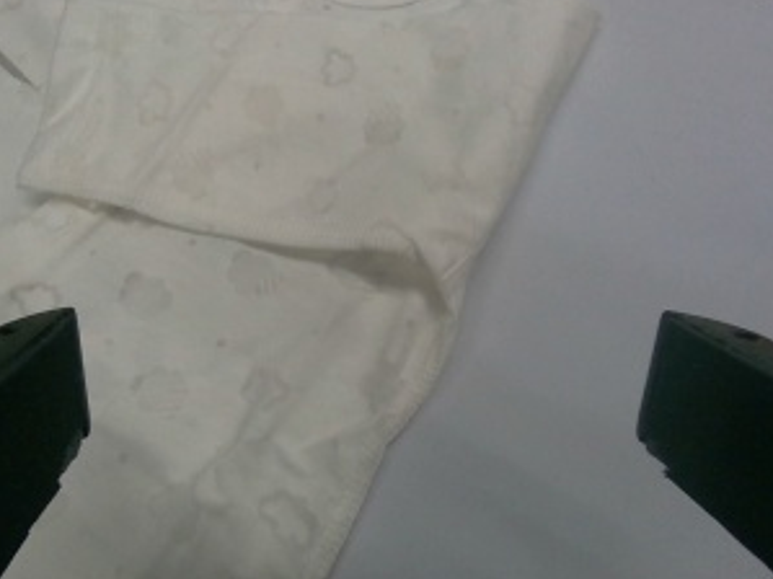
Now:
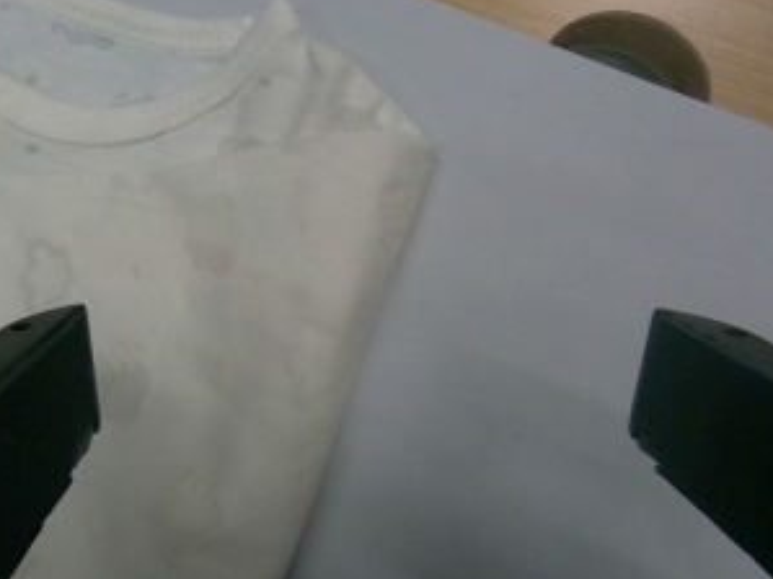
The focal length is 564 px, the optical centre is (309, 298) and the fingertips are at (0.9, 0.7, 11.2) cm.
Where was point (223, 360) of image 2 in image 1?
[458, 109]
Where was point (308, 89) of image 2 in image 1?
out of view
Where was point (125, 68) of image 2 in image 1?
out of view
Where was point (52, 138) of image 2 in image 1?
[340, 2]
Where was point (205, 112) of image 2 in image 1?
out of view
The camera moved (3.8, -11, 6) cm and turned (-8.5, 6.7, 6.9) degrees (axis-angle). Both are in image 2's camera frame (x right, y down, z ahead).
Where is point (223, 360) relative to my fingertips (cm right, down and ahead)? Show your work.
In image 1: (458, 109)
Lens distortion: small
Corrected for the turn = (458, 109) rotated by (8.5, -6.7, -6.9) degrees = (367, 2)
Disparity in y = 2 - 360 = -358 px
Pixels from centre = 2 - 298 = -296 px
Depth = (focal length · move down - pixels from centre · move ahead) / disparity = (564 · (-11) - (-296) · 6) / (-358) = (-6204 - (-1776)) / (-358) = -4428 / (-358) = 12.4 cm
Right of the camera = (x - centre x) · depth / focal length = (223 - 309) · 12.4 / 564 = -1.9 cm
Down from the camera = (y - centre y) · depth / focal length = (360 - 298) · 12.4 / 564 = 1.4 cm
From the fingertips = (right, down, depth) - fingertips = (-1.9, 1.4, 12.4) - (0.9, 0.7, 11.2) = (-2.8, 0.7, 1.2) cm
Between the fingers? maybe
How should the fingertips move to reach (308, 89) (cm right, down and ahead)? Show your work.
In image 1: out of view, so can't triangulate
Estimated depth ≈ 14.1 cm
Right of the camera = (x - centre x) · depth / focal length = (308 - 309) · 14.1 / 564 = 0.0 cm
Down from the camera = (y - centre y) · depth / focal length = (89 - 298) · 14.1 / 564 = -5.2 cm
From the fingertips = (right, down, depth) - fingertips = (0.0, -5.2, 14.1) - (0.9, 0.7, 11.2) = (-0.9, -5.9, 2.9) cm
Between the fingers? no
